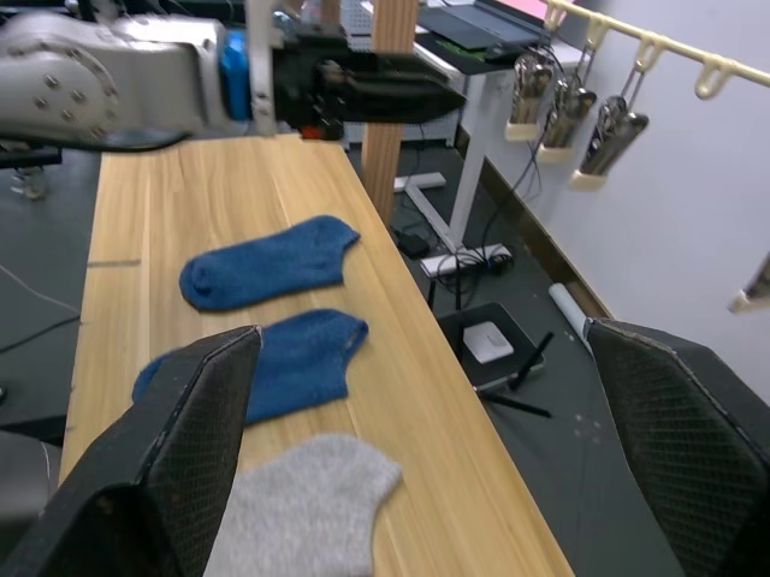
[request] the blue sock at (297, 259) or the grey sock at (297, 519) nearer to camera
(A) the grey sock
(B) the blue sock
[reply] (A)
[request] what length is the blue sock at (297, 259)
(A) 17.1 cm
(B) 32.3 cm
[reply] (A)
